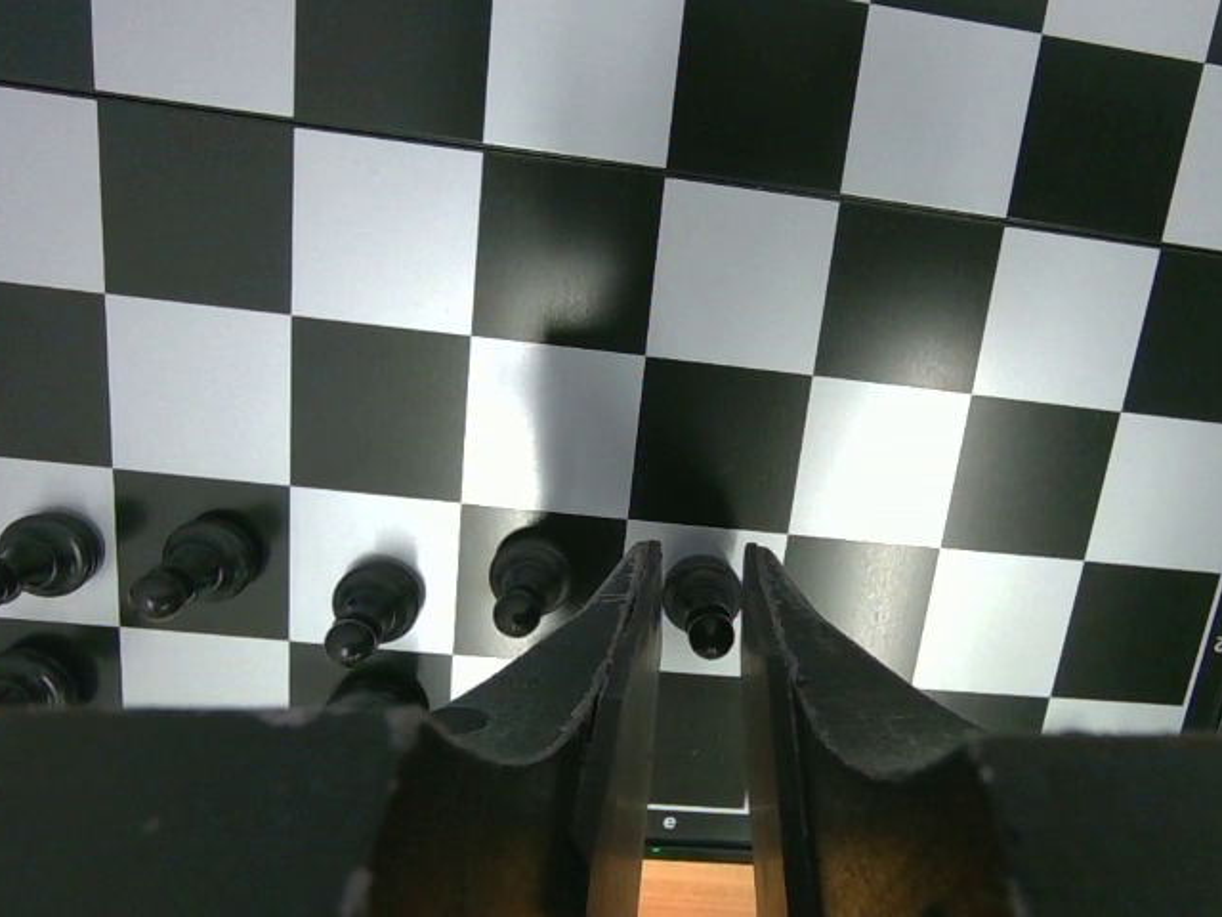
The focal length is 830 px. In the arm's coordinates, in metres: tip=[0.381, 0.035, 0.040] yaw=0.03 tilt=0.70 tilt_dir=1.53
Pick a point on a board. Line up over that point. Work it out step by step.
Board: at (415, 277)
Where the gripper would land: (696, 543)
Error right in the image ~ -0.052 m
Error up in the image ~ 0.051 m
Image right, in the arm's axes = (cos(yaw), sin(yaw)) = (cos(0.03), sin(0.03)) = (1.000, 0.030)
Image up, in the arm's axes = (-sin(yaw), cos(yaw)) = (-0.030, 1.000)
Move = error right * image right + error up * image up = -0.052 * (1.000, 0.030) + 0.051 * (-0.030, 1.000) = (-0.054, 0.049) m
Goal = tip + move = (0.381, 0.035) + (-0.054, 0.049) = (0.327, 0.084) m
Length of the move = sqrt((-0.054)**2 + 0.049**2) = 0.073 m
Lined up before moving (within 0.02 m)? 0.073 >= 0.02, so no
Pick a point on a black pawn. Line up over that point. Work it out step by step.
Black pawn: at (48, 545)
Where the gripper would land: (696, 543)
Error right in the image ~ -0.117 m
Error up in the image ~ 0.003 m
Image right, in the arm's axes = (cos(yaw), sin(yaw)) = (cos(0.03), sin(0.03)) = (1.000, 0.030)
Image up, in the arm's axes = (-sin(yaw), cos(yaw)) = (-0.030, 1.000)
Move = error right * image right + error up * image up = -0.117 * (1.000, 0.030) + 0.003 * (-0.030, 1.000) = (-0.117, -0.001) m
Goal = tip + move = (0.381, 0.035) + (-0.117, -0.001) = (0.264, 0.034) m
Length of the move = sqrt((-0.117)**2 + (-0.001)**2) = 0.117 m
Lined up before moving (within 0.02 m)? 0.117 >= 0.02, so no
